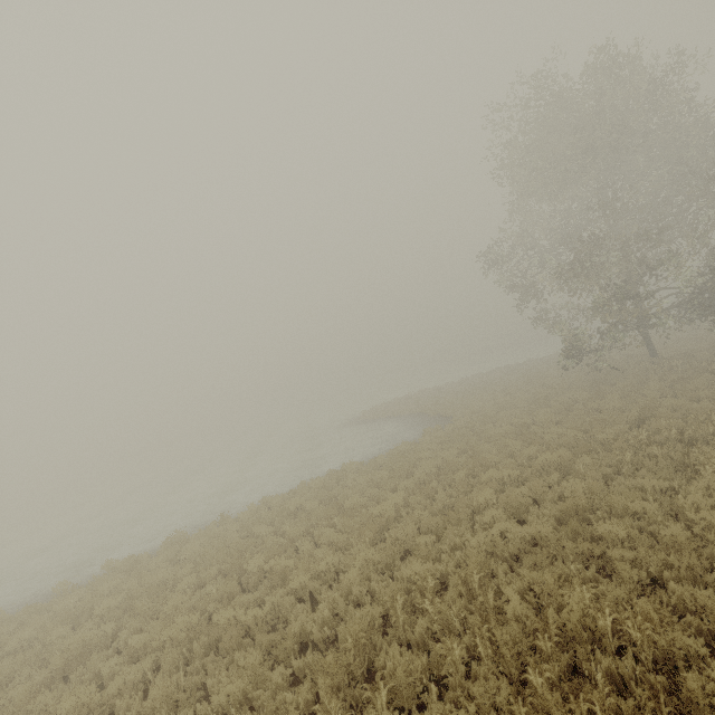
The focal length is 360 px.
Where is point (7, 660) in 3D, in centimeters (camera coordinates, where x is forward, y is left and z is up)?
(836, 819, -709)

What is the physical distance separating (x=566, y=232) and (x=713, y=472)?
19.2 metres

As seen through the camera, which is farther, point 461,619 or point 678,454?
point 678,454

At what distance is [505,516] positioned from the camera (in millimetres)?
8797

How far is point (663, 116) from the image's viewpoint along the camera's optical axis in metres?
18.5

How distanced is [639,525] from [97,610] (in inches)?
533

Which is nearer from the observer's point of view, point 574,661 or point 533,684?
point 533,684

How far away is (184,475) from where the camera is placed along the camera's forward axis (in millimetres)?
31438

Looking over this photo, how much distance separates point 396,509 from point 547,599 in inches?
247

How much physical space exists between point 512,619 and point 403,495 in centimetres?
606

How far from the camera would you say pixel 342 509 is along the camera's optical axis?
506 inches

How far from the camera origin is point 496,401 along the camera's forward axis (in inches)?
886

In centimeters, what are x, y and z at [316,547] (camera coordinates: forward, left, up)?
(1074, 123, -572)

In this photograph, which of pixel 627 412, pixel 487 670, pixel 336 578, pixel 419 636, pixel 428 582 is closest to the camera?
pixel 487 670

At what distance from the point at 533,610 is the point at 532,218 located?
2791cm

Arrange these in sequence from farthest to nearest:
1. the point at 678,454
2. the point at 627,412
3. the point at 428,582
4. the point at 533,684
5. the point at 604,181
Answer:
the point at 604,181 > the point at 627,412 > the point at 678,454 > the point at 428,582 > the point at 533,684

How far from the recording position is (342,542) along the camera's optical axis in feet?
33.1

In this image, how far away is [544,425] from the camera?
15.2 m

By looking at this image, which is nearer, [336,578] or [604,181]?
[336,578]

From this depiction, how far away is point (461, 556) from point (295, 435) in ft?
99.5
